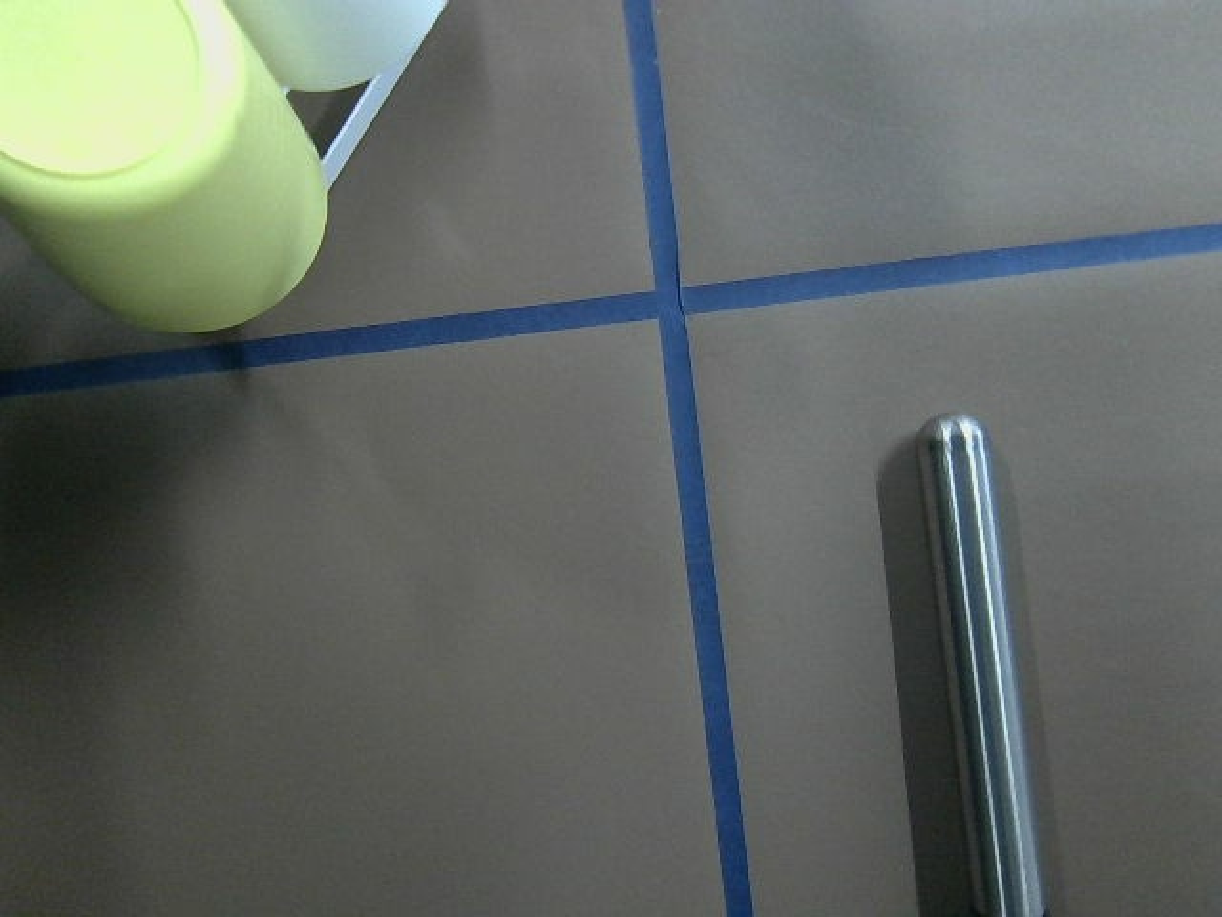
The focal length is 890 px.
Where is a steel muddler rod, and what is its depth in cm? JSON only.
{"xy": [984, 648], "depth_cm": 30.4}
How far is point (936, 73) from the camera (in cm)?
31.2
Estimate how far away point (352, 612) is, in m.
0.326
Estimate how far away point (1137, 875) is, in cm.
32.2
